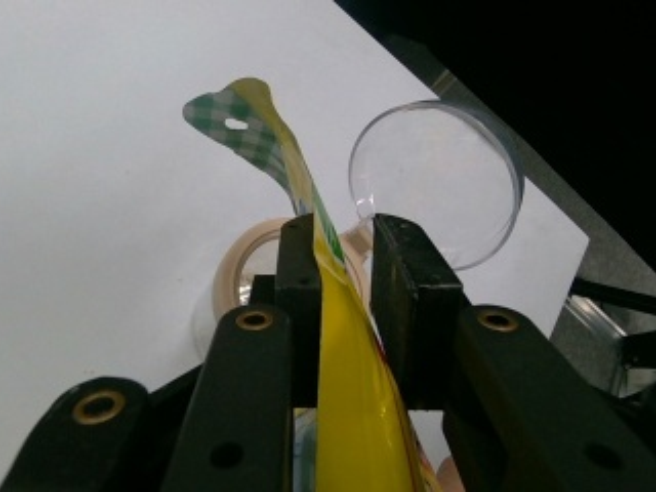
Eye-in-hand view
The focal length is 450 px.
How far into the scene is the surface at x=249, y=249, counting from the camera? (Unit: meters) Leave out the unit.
0.215
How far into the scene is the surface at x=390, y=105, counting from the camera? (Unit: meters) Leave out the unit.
0.426
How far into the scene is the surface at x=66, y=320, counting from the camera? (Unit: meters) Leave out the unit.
0.251
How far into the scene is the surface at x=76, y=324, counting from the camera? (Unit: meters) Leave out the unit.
0.253
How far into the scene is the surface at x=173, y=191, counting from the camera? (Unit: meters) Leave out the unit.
0.307
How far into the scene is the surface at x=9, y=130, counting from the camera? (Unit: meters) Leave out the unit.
0.276
